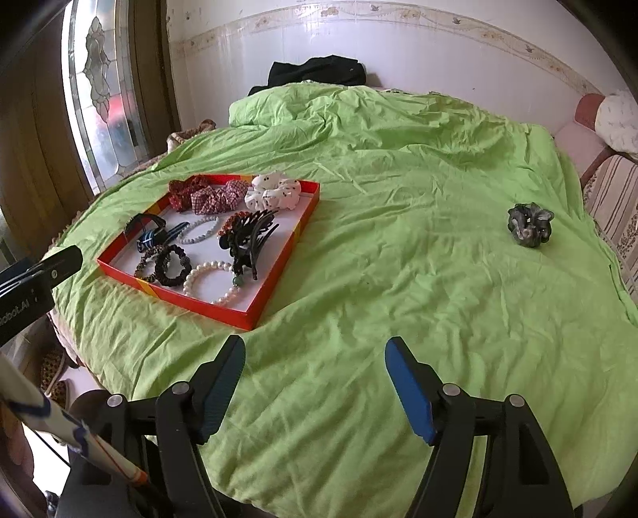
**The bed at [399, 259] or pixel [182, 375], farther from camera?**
bed at [399, 259]

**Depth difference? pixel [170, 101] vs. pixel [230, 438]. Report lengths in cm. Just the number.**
69.6

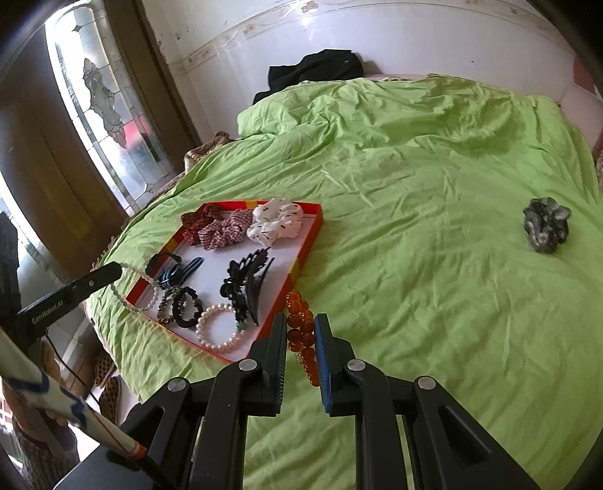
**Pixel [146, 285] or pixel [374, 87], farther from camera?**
pixel [374, 87]

